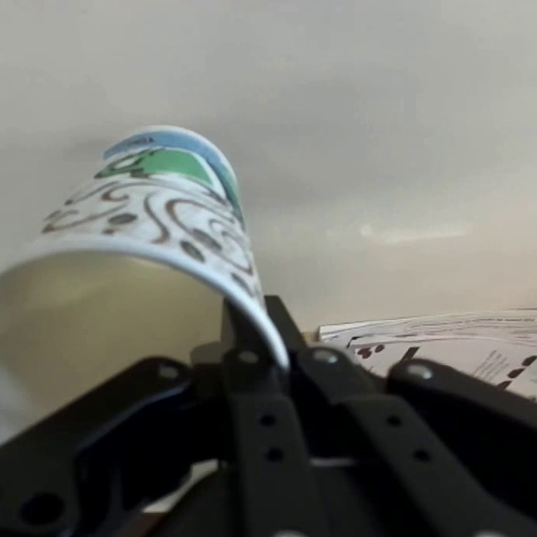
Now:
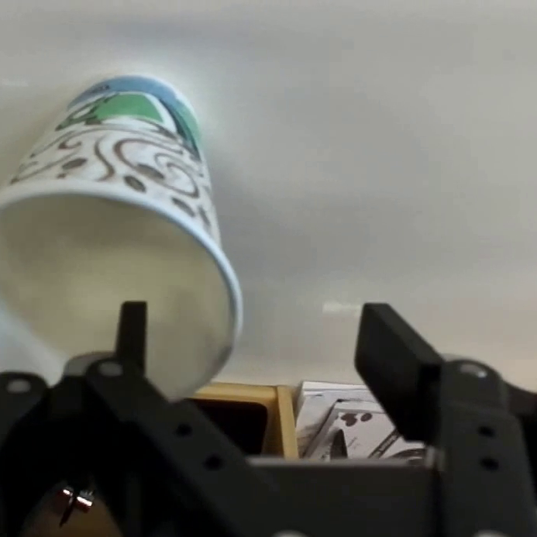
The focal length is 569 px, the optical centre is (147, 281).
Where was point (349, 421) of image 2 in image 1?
[365, 355]
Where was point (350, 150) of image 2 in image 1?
[338, 130]
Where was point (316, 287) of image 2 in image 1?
[322, 247]
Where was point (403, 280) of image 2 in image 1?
[398, 229]
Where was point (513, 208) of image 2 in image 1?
[486, 154]
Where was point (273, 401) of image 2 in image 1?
hidden
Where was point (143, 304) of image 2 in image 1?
moved
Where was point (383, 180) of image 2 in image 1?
[370, 150]
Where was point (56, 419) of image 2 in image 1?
on the gripper
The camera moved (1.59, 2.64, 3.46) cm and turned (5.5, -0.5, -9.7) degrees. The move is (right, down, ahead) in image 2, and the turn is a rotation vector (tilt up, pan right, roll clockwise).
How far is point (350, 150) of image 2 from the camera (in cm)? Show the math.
Match in image 1: (338, 130)
Lens distortion: small
With the camera's turn undone = (338, 130) rotated by (-5.5, 0.5, 9.7) degrees = (358, 220)
Disparity in y = 220 - 150 = 70 px
Pixels from centre = 220 - 281 = -61 px
Depth = (focal length * move down - pixels from centre * move ahead) / disparity = (569 * 2.64 - (-61) * 3.46) / 70 = (1502.16 - (-211.06)) / 70 = 1713.22 / 70 = 24.5 cm
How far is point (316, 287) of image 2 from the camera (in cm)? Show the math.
Match in image 1: (322, 247)
Lens distortion: small
With the camera's turn undone = (322, 247) rotated by (-5.5, 0.5, 9.7) degrees = (326, 332)
Disparity in y = 332 - 287 = 45 px
Pixels from centre = 332 - 281 = 51 px
Depth = (focal length * move down - pixels from centre * move ahead) / disparity = (569 * 2.64 - 51 * 3.46) / 45 = (1502.16 - 176.46) / 45 = 1325.7 / 45 = 29.5 cm
